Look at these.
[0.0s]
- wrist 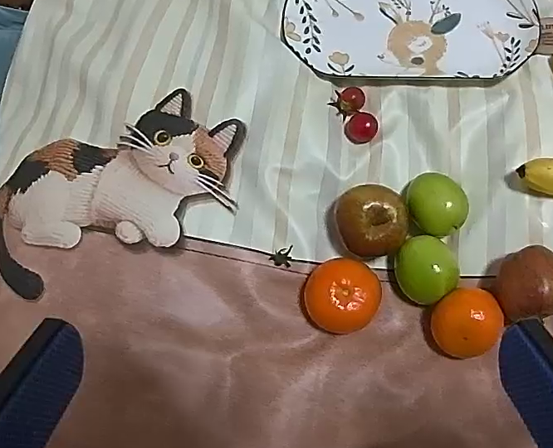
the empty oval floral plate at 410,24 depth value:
48.8 centimeters
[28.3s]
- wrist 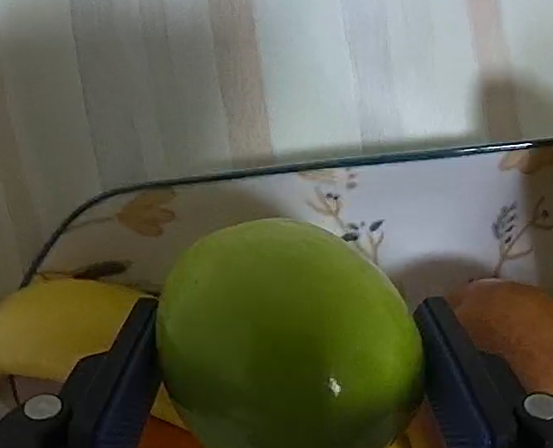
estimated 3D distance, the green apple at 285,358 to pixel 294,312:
0.8 centimeters
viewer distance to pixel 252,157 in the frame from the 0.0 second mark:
44.9 centimeters
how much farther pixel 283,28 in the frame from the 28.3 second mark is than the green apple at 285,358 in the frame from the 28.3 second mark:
5.7 centimeters
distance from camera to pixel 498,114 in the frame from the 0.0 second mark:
43.9 centimeters
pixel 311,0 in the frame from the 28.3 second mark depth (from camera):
14.3 centimeters
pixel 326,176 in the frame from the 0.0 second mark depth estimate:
44.5 centimeters
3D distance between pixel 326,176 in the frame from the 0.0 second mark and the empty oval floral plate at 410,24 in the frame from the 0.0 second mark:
19.6 centimeters
